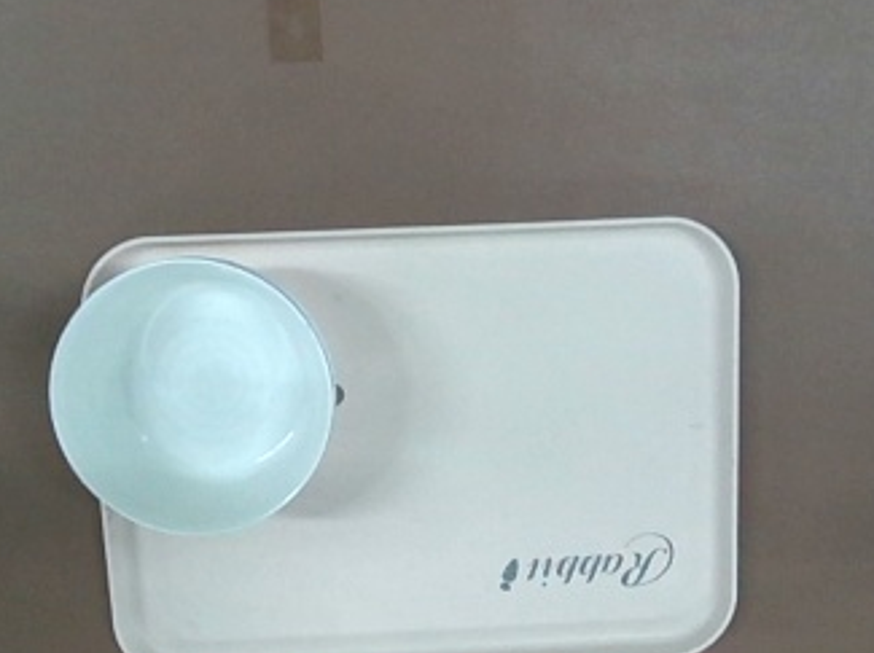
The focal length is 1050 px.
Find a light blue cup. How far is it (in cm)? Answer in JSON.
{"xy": [192, 372], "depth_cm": 48.1}
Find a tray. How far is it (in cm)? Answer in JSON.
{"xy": [520, 503], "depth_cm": 51.3}
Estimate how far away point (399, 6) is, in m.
0.470
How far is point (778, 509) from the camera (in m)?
0.519
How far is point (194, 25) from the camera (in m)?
0.468
